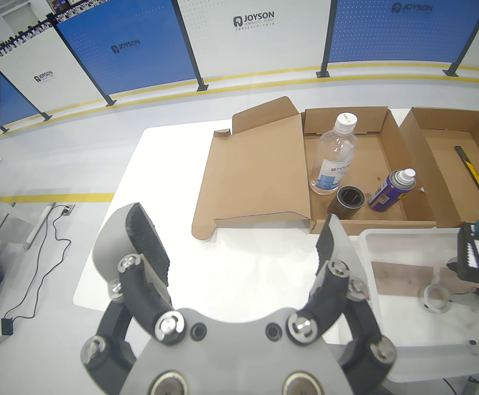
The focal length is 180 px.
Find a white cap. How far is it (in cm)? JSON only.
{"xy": [346, 121], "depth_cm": 27.1}
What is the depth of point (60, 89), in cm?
245.8
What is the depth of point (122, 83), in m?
2.385
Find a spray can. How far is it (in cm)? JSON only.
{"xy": [401, 181], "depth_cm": 29.4}
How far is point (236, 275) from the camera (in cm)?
37.0
